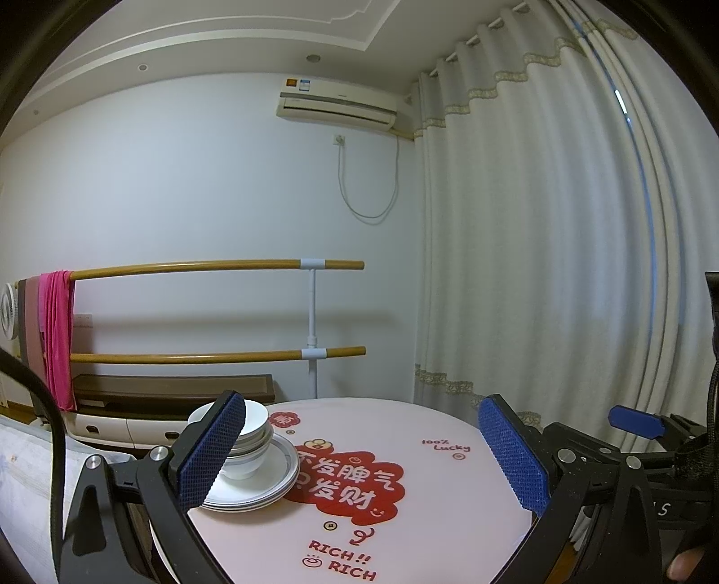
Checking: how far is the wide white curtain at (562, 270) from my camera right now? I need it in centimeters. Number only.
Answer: 75.4
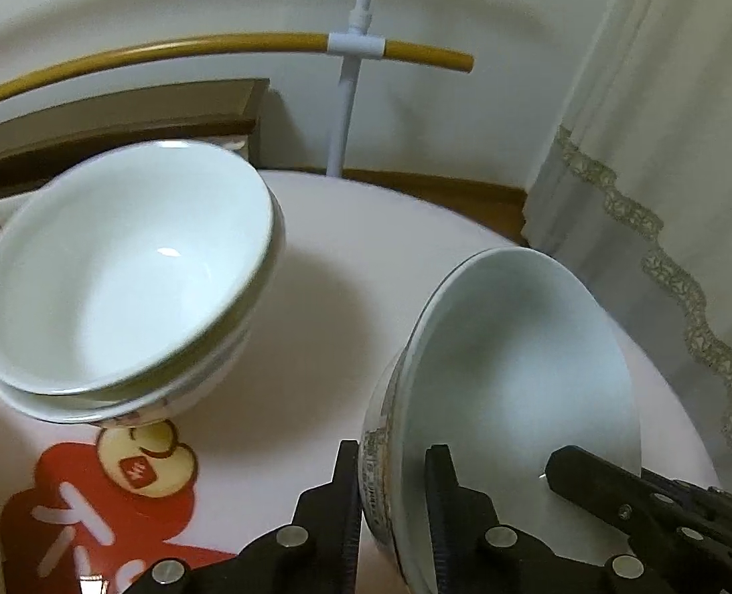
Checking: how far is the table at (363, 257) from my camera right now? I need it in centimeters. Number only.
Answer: 21.8
